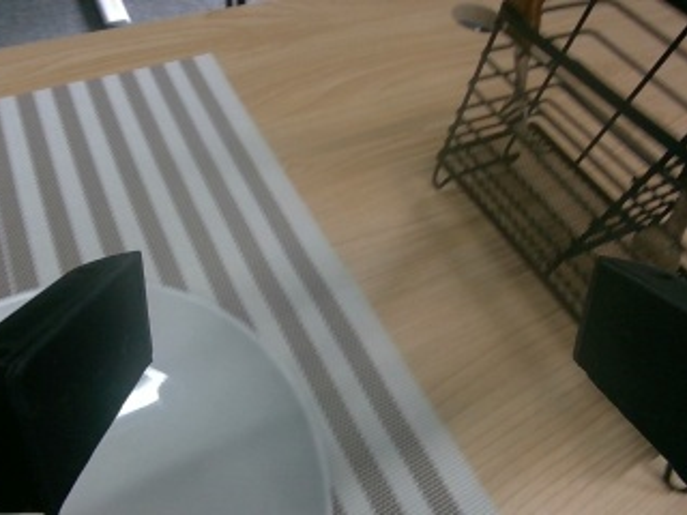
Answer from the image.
<question>Camera distance of the spot at pixel (505, 483)?
Options: 13.8 centimeters | 21.3 centimeters</question>
<answer>21.3 centimeters</answer>
<question>Estimate the camera's range to the spot at pixel (385, 61).
Options: 67.7 centimeters | 216.1 centimeters | 37.9 centimeters | 121.0 centimeters</question>
<answer>37.9 centimeters</answer>
<question>How far would I have to move to get from the spot at pixel (505, 483) to the spot at pixel (385, 61) in a straight line?
Options: 57.8 centimeters | 31.2 centimeters | 16.9 centimeters | 9.1 centimeters</question>
<answer>31.2 centimeters</answer>
<question>nearer the camera? the spot at pixel (256, 413) or the spot at pixel (260, 69)
Options: the spot at pixel (260, 69) | the spot at pixel (256, 413)</question>
<answer>the spot at pixel (256, 413)</answer>
<question>Compare the spot at pixel (207, 466) with the spot at pixel (359, 140): which one is closer to the camera?
Options: the spot at pixel (359, 140) | the spot at pixel (207, 466)</question>
<answer>the spot at pixel (207, 466)</answer>
<question>depth from camera for the spot at pixel (582, 430)
Options: 11.1 centimeters | 7.6 centimeters | 16.0 centimeters | 23.2 centimeters</question>
<answer>23.2 centimeters</answer>
